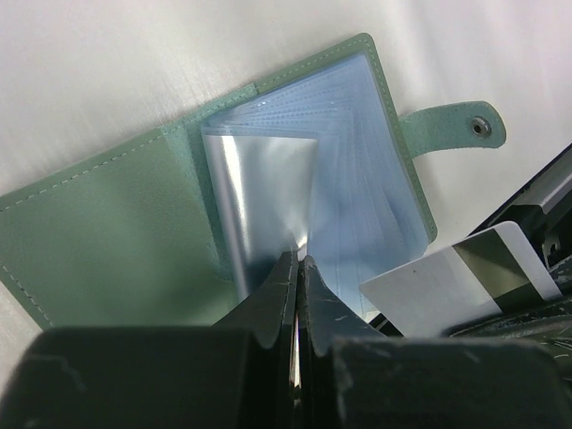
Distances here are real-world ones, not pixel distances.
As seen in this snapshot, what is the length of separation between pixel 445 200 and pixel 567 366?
0.100 meters

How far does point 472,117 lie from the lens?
149 mm

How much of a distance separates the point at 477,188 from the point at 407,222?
0.070 meters

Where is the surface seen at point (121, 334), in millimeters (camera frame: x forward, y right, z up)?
(34, -15, -11)

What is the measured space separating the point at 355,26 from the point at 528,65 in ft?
0.439

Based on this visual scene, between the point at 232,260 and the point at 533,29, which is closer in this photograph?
the point at 232,260

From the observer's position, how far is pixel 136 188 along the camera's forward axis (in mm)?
128

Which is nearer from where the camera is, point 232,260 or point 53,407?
point 53,407

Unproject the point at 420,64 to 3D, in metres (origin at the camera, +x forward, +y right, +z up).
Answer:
(0.183, 0.068, 0.076)

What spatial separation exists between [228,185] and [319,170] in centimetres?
4.0

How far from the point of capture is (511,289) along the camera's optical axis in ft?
0.377

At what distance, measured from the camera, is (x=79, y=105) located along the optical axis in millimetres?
119

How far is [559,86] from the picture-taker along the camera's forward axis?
0.241 metres

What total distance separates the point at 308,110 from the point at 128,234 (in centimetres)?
8.2

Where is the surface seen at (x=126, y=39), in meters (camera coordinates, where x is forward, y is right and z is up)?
(0.123, -0.053, 0.058)

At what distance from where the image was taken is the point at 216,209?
138 mm

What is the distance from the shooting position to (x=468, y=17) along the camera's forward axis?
195mm

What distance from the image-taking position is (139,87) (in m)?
0.126

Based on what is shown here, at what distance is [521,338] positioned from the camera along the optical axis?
0.379ft

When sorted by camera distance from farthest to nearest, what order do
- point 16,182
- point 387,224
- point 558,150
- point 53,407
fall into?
point 558,150 → point 387,224 → point 16,182 → point 53,407

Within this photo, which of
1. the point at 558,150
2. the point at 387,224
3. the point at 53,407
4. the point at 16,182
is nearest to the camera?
the point at 53,407

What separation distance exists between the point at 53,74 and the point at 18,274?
0.209ft

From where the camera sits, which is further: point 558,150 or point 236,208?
point 558,150
